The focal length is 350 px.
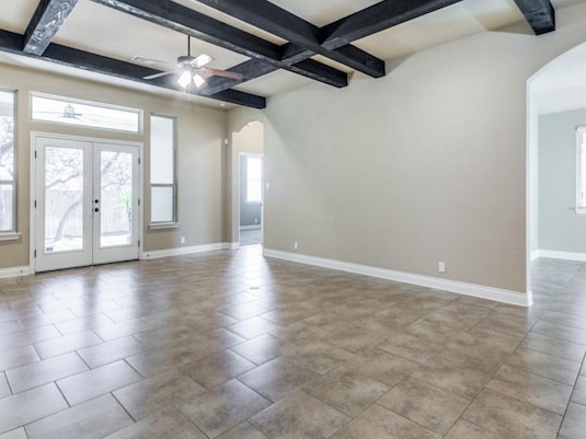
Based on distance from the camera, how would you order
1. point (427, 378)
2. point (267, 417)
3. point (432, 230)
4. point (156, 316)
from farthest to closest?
point (432, 230) > point (156, 316) > point (427, 378) > point (267, 417)

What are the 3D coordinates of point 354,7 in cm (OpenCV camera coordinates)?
(63, -218, 350)

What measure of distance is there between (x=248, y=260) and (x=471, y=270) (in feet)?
13.1

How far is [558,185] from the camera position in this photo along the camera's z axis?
6.66 m

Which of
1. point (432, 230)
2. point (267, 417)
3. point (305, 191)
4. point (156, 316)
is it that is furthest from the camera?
point (305, 191)

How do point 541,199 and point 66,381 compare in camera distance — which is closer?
point 66,381

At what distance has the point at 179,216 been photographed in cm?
754

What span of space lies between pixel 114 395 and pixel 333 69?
483 cm

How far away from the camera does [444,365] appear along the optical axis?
8.57 ft

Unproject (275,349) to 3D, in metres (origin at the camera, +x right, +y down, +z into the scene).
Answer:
(-0.14, 1.05, 2.93)

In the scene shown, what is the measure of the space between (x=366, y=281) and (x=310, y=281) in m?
0.80

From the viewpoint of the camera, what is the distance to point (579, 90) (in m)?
5.40

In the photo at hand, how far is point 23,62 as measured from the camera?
209 inches

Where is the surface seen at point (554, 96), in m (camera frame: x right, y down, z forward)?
(4.55, -2.13, 5.78)

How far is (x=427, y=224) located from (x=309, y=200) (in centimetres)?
230

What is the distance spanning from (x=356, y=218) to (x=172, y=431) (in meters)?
4.15

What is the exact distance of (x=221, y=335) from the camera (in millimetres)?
3245

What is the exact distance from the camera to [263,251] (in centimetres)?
737

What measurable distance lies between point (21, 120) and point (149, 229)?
2.64 metres

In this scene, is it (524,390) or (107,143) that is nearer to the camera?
(524,390)

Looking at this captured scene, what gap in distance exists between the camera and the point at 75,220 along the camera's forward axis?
6223 millimetres

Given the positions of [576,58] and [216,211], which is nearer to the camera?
[576,58]

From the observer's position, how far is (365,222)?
5.46 metres
